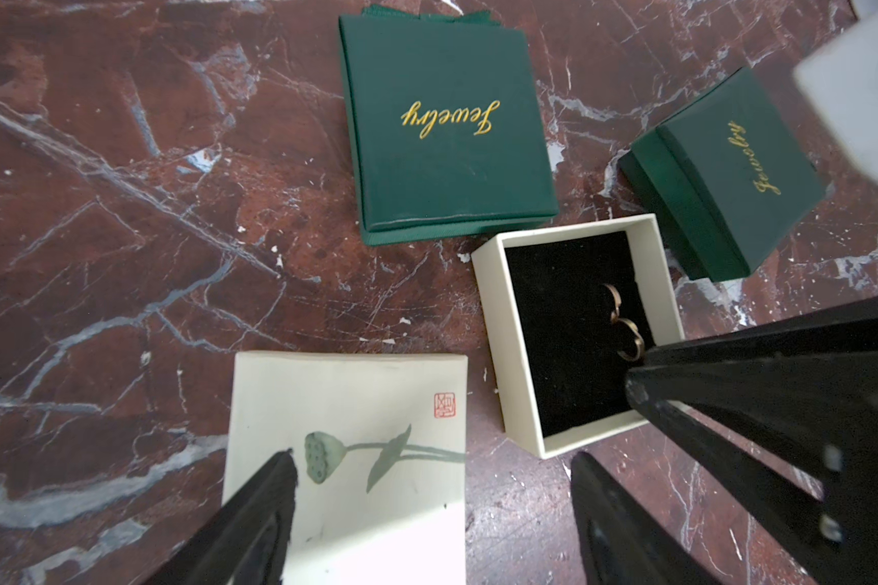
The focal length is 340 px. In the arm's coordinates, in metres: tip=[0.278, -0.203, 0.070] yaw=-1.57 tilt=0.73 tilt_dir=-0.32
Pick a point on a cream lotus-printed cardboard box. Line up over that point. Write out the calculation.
Cream lotus-printed cardboard box: pixel (368, 416)
Going straight down, the gripper lands at: (409, 441)
Offset right in the image ≈ -0.016 m
Offset up in the image ≈ 0.009 m
Image right, in the arm's axes = (cos(yaw), sin(yaw)) = (cos(-1.57), sin(-1.57)) = (0.001, -1.000)
Image up, in the arm's axes = (-sin(yaw), cos(yaw)) = (1.000, 0.001)
Move = offset right × image right + offset up × image up = -0.016 × (0.001, -1.000) + 0.009 × (1.000, 0.001) = (0.009, 0.016) m
Goal = tip + move = (0.278, -0.203) + (0.009, 0.016) = (0.287, -0.187) m
Length of the move = √(0.009² + 0.016²) = 0.018 m
Lined up before moving (within 0.02 m)? 0.018 < 0.02, so yes
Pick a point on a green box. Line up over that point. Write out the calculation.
Green box: pixel (719, 169)
Going straight down, the gripper lands at: (409, 441)
Offset right in the image ≈ 0.155 m
Offset up in the image ≈ 0.116 m
Image right, in the arm's axes = (cos(yaw), sin(yaw)) = (cos(-1.57), sin(-1.57)) = (0.001, -1.000)
Image up, in the arm's axes = (-sin(yaw), cos(yaw)) = (1.000, 0.001)
Move = offset right × image right + offset up × image up = 0.155 × (0.001, -1.000) + 0.116 × (1.000, 0.001) = (0.116, -0.155) m
Goal = tip + move = (0.278, -0.203) + (0.116, -0.155) = (0.394, -0.358) m
Length of the move = √(0.116² + (-0.155)²) = 0.194 m
Lined up before moving (within 0.02 m)? 0.194 ≥ 0.02, so no
